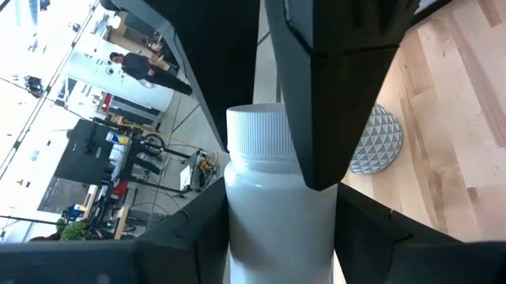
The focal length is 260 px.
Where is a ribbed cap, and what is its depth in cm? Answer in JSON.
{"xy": [255, 131], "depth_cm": 7.6}
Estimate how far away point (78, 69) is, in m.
4.428
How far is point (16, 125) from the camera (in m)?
3.613
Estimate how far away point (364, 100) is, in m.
0.061
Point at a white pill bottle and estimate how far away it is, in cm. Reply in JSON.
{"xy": [272, 197], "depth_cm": 7.7}
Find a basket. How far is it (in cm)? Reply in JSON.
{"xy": [378, 142], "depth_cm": 39.7}
